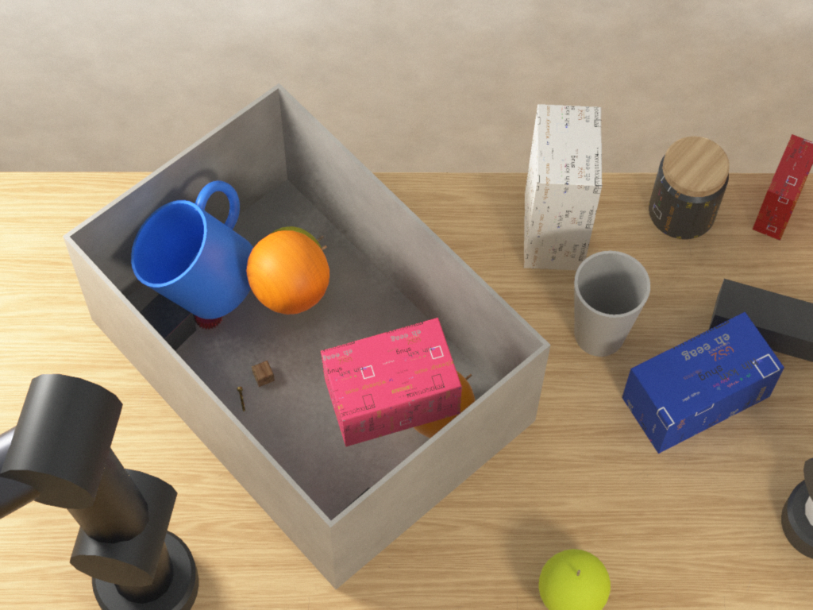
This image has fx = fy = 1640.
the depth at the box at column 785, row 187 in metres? 1.66
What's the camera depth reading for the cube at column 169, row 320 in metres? 1.62
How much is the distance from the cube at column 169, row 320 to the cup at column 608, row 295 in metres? 0.44
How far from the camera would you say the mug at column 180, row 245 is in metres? 1.63
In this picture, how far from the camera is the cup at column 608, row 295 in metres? 1.65
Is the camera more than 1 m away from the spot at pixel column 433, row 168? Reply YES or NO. YES
